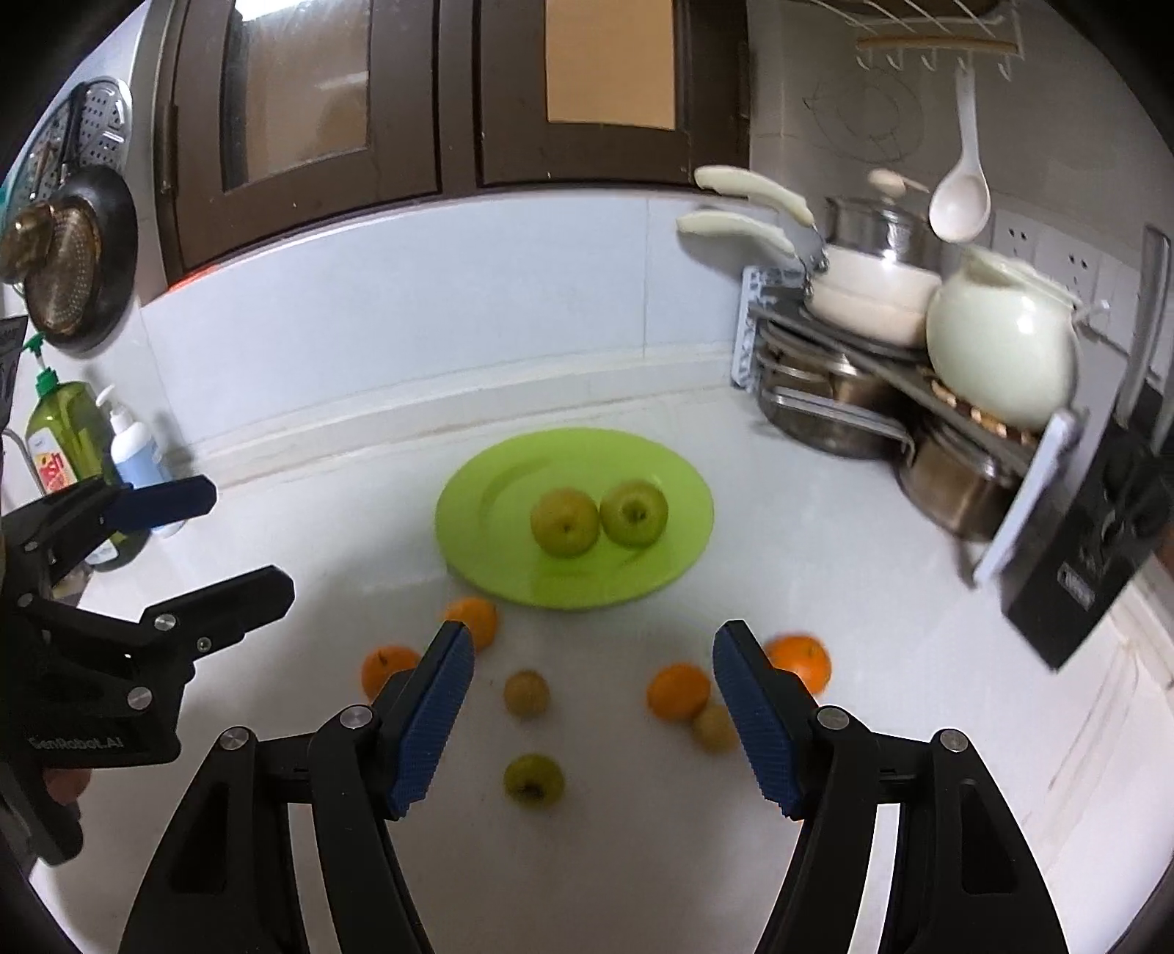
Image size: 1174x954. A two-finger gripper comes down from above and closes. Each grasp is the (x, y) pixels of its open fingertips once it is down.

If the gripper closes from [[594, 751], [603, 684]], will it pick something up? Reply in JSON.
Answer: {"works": false, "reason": "misses"}

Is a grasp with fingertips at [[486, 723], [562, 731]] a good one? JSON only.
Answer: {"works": false, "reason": "slips"}

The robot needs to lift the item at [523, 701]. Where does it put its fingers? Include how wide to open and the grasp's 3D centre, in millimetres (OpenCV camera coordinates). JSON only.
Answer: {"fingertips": [[489, 709], [566, 690]], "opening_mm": 46, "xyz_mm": [-37, 110, 236]}

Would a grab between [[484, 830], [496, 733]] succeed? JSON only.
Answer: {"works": false, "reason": "slips"}

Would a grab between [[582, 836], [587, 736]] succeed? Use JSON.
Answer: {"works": false, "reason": "slips"}

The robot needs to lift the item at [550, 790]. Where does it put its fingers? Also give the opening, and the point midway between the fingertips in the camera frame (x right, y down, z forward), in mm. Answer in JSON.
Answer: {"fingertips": [[536, 823], [540, 745]], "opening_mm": 45, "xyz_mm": [-28, 141, 196]}

